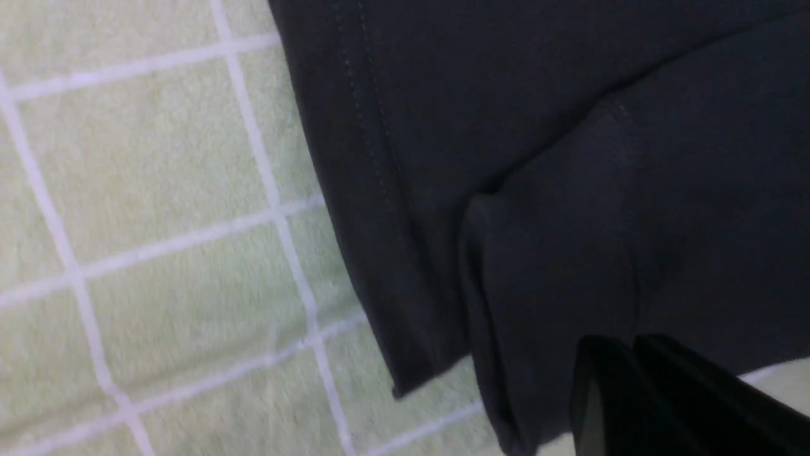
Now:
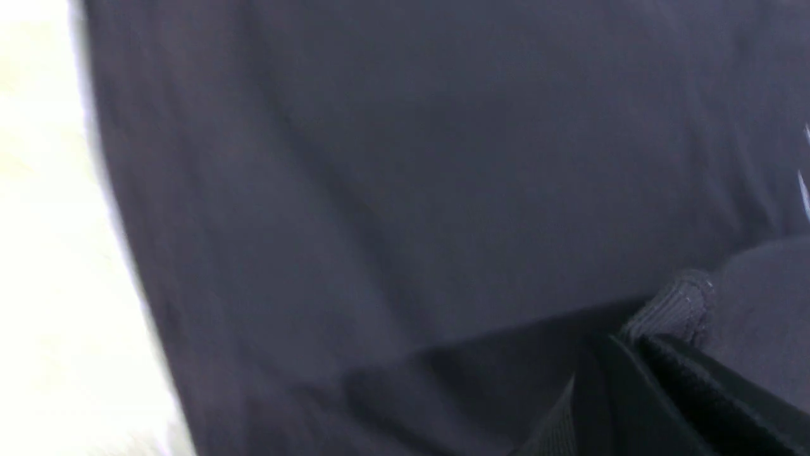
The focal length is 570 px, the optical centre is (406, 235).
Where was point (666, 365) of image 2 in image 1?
on the gripper
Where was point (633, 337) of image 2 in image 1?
on the gripper
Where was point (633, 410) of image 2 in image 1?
on the gripper
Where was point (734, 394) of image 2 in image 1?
on the gripper
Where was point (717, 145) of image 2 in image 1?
out of view
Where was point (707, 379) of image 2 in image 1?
on the gripper
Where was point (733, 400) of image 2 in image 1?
on the gripper
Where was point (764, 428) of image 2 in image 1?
on the gripper
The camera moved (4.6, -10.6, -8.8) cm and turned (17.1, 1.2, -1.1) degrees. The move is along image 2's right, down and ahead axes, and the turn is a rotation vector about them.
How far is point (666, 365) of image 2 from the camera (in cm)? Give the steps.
In image 1: it moves with the camera, so can't triangulate
Depth by eye: about 10.2 cm
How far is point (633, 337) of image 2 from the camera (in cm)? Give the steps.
In image 1: it moves with the camera, so can't triangulate
Depth by eye: about 11.3 cm
